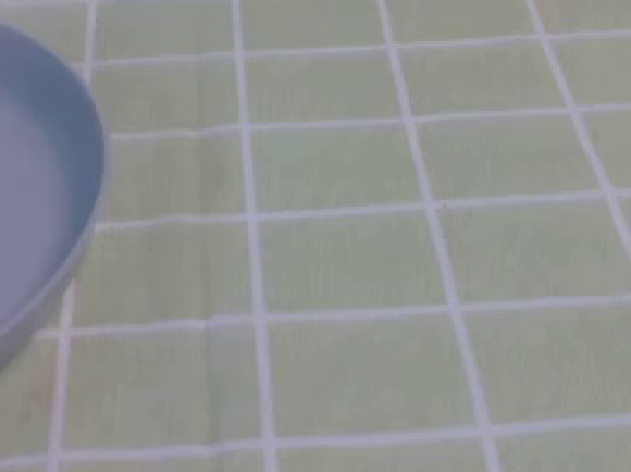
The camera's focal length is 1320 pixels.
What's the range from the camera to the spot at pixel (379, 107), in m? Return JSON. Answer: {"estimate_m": 0.391}
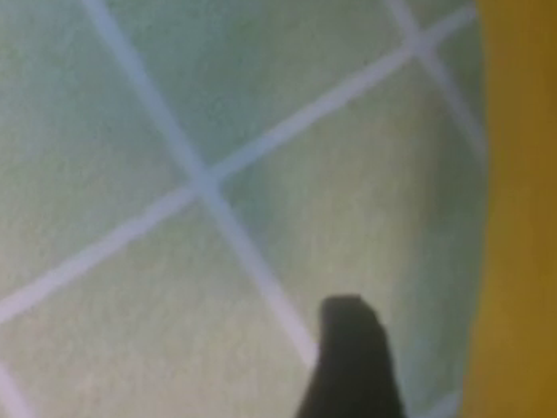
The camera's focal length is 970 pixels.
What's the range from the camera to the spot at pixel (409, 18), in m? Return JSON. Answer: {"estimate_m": 0.166}
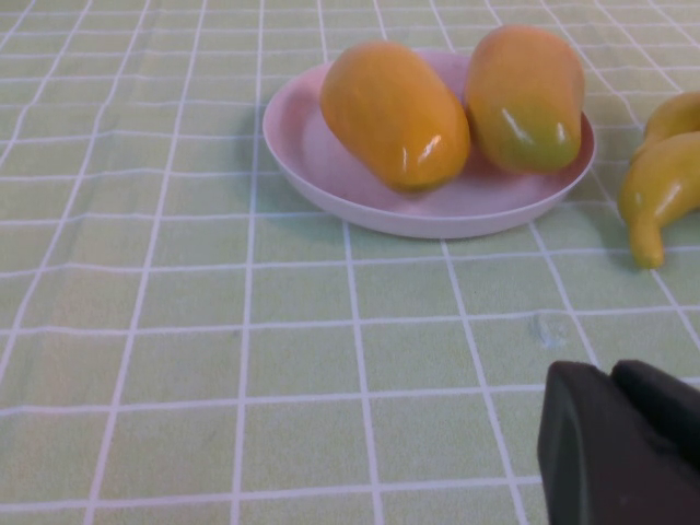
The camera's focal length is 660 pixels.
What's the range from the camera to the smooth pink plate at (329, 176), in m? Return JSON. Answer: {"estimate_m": 0.373}
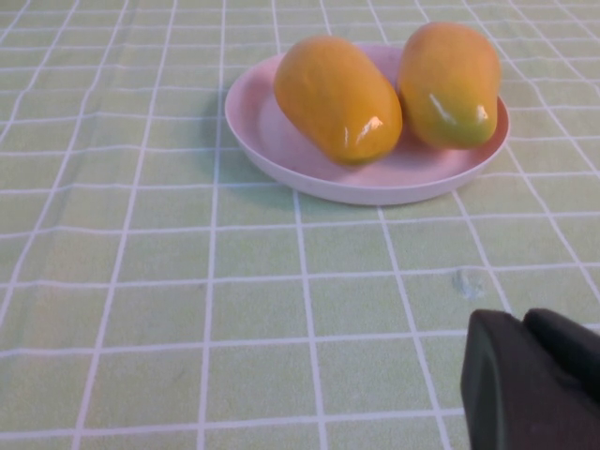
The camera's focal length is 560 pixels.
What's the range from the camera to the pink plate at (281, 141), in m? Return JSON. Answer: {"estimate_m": 0.383}
